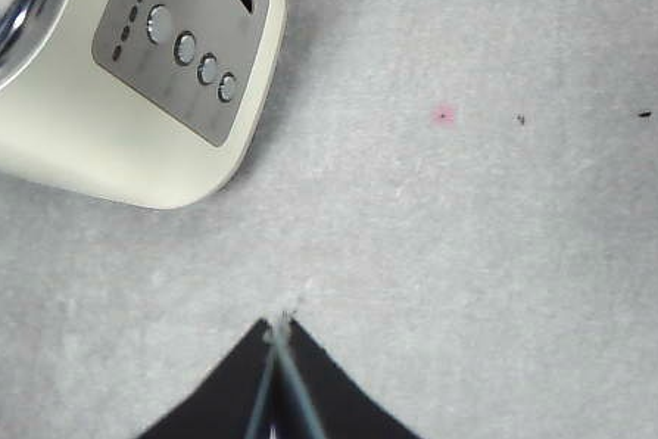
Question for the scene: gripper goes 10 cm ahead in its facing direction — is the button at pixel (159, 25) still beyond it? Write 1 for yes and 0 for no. 1
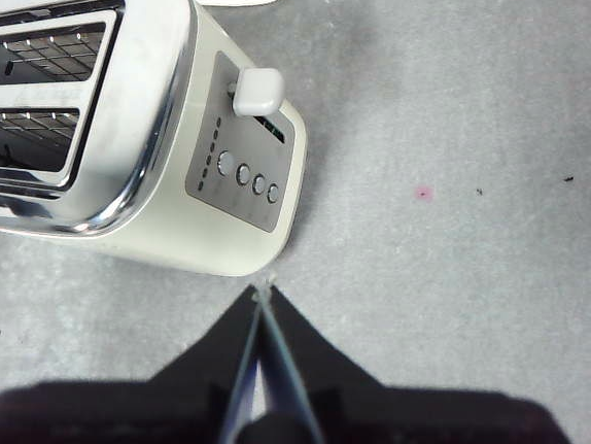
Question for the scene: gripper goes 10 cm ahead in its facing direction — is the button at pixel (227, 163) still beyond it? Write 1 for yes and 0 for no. 1
